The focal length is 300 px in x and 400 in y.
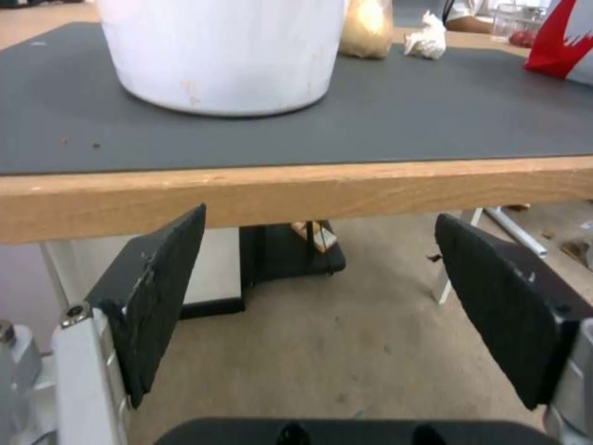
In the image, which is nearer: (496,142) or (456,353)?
(496,142)

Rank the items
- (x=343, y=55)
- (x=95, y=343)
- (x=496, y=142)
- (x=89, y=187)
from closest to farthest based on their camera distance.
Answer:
(x=95, y=343)
(x=89, y=187)
(x=496, y=142)
(x=343, y=55)

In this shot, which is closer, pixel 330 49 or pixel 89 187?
pixel 89 187

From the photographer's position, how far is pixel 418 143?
0.21m

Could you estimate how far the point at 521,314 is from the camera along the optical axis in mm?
83

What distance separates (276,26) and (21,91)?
0.19 meters

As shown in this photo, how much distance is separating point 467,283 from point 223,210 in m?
0.12

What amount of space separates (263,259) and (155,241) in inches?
44.73

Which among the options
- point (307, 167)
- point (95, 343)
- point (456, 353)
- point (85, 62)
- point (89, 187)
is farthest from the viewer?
point (456, 353)

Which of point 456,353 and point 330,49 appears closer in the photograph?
point 330,49

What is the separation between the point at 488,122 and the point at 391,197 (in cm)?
14.4

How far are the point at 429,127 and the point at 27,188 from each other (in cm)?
25.6

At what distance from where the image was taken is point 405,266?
1366mm

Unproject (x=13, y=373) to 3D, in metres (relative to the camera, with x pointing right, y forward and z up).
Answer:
(-0.064, 0.068, -0.025)

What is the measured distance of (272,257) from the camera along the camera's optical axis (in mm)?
1239

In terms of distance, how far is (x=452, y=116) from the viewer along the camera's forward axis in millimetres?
262

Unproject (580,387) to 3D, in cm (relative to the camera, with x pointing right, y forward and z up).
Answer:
(6.7, 6.9, -2.9)

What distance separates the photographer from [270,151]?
7.17 inches

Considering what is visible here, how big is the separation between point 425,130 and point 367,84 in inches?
4.01

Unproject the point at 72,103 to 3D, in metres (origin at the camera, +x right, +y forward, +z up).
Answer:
(-0.157, 0.210, 0.064)

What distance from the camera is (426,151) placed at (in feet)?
0.66

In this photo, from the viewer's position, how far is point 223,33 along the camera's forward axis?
17.7 cm

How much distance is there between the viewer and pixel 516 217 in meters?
1.77
